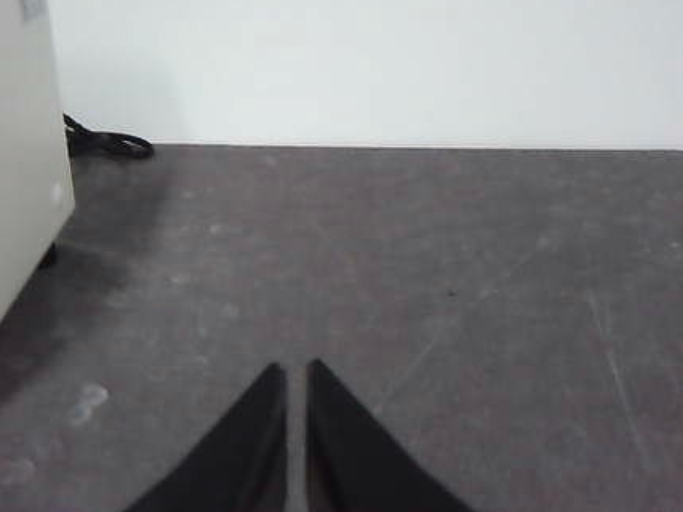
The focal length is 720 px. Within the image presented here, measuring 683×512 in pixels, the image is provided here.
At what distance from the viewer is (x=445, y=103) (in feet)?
2.357

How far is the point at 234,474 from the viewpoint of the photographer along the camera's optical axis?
85mm

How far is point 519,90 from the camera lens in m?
0.716

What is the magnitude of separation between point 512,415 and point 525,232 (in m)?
0.224

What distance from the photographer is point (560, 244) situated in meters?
0.570

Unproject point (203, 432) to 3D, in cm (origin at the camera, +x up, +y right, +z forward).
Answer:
(-8.9, -7.0, 36.8)

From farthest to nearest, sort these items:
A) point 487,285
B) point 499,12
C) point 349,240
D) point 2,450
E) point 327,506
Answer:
point 499,12
point 349,240
point 487,285
point 2,450
point 327,506

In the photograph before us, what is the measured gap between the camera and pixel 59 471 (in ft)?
1.111

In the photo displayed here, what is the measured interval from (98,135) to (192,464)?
0.639m

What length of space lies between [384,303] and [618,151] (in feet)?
1.322

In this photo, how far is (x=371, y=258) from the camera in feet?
1.753

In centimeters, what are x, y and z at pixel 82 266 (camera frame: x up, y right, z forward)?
(-0.8, -18.3, 50.2)

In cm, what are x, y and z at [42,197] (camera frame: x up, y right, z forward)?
(3.7, -18.9, 44.4)

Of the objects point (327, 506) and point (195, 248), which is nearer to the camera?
point (327, 506)

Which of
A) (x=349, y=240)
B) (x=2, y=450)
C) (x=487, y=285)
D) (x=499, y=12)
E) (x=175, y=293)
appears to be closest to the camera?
(x=2, y=450)

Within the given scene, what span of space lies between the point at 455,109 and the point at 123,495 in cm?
51.4

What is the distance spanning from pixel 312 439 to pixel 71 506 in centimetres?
26.1

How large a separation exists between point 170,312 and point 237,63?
0.318 m

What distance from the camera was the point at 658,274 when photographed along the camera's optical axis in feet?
1.761

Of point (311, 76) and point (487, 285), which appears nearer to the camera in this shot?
point (487, 285)

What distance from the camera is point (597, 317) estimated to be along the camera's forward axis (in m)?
0.480

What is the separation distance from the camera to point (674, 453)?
0.377 metres

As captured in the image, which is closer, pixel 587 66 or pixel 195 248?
pixel 195 248
